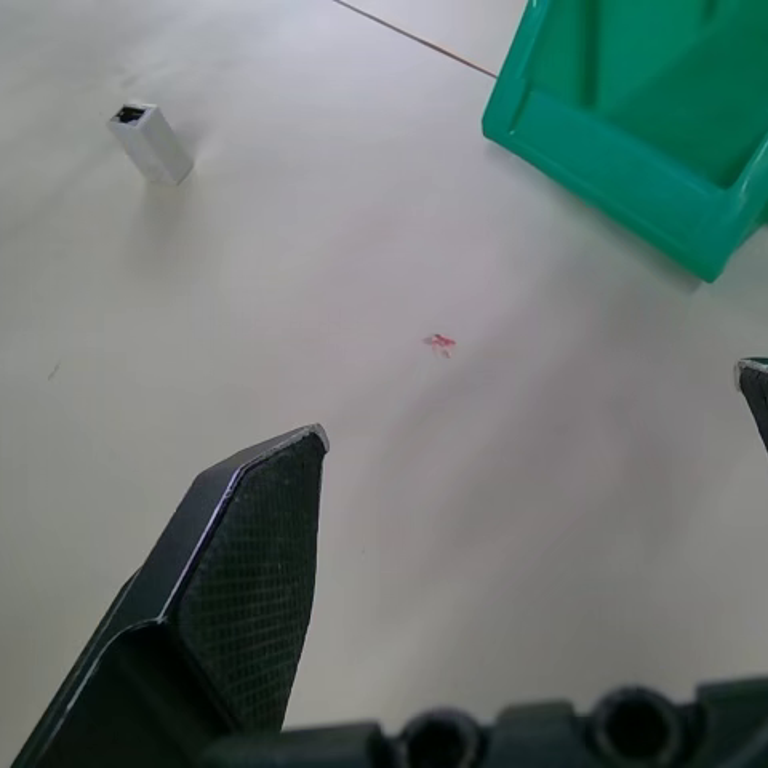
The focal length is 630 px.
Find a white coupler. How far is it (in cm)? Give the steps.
Position in the image: (152, 143)
Edge pixels: (130, 159), (172, 130)
Size in pixels = √((172 − 130)² + (159 − 130)²) = 51 px
Actual size ≈ 2.6 cm
Distance = focal length × actual size ÷ size in pixels = 630 × 2.6 ÷ 51 = 32.1 cm
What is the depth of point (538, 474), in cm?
20.5
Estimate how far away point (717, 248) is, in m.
0.205
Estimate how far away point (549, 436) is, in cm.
21.3
